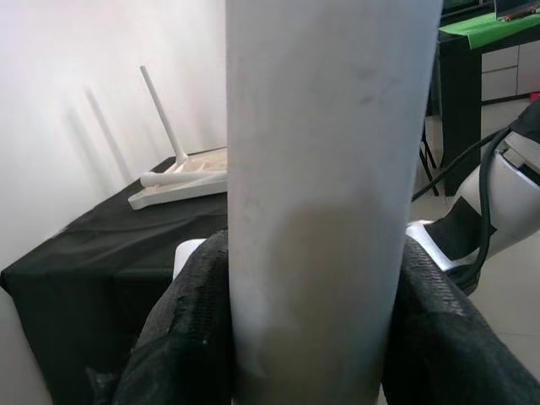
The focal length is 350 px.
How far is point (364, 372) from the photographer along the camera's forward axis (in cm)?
6.7

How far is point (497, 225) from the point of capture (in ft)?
0.89

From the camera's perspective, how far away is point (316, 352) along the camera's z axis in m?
0.06

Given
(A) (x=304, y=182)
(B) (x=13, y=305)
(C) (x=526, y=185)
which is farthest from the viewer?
(B) (x=13, y=305)

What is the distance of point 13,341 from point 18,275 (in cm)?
17.8

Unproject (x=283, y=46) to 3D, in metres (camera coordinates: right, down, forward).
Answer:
(0.002, -0.029, 0.065)

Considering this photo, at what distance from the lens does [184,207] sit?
90.5cm

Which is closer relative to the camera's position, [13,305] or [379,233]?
[379,233]

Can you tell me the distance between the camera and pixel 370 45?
6.4 centimetres

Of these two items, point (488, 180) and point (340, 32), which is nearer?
point (340, 32)

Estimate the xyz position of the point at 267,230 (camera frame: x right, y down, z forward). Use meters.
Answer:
(-0.001, 0.005, 0.058)

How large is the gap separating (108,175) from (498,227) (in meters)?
1.07

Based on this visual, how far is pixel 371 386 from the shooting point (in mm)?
69

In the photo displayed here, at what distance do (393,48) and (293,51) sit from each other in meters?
0.02

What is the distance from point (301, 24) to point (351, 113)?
20mm

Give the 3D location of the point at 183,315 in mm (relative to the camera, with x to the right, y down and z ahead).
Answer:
(-17, 21, 65)

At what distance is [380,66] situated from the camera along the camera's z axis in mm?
64

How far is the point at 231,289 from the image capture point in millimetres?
68

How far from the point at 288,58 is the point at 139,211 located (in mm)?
960

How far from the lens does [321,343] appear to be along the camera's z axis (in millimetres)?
62

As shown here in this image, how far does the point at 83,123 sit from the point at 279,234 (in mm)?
1132

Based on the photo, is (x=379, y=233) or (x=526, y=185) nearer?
(x=379, y=233)

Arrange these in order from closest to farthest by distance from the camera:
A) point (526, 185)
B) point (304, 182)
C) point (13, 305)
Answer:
point (304, 182), point (526, 185), point (13, 305)
